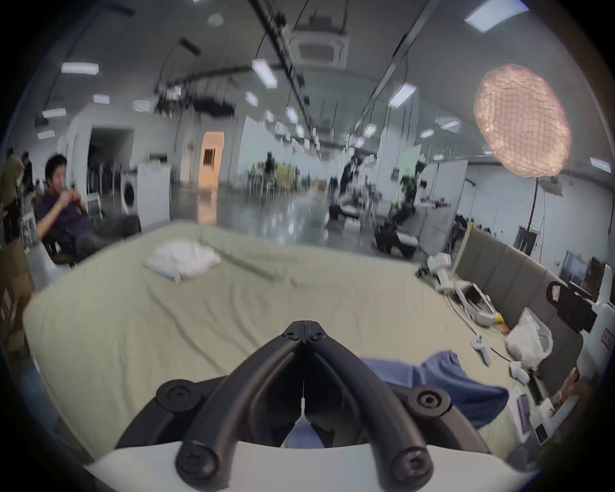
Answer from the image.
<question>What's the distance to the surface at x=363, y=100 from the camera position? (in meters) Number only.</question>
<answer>4.878</answer>
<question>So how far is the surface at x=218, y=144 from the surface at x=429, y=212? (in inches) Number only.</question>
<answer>280.9</answer>
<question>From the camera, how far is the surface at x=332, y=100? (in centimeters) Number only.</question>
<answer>511.3</answer>
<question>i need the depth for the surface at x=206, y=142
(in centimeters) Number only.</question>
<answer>556.4</answer>
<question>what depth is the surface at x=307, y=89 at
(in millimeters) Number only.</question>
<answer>4873</answer>
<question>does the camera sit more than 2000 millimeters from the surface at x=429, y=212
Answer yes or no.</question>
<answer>yes</answer>
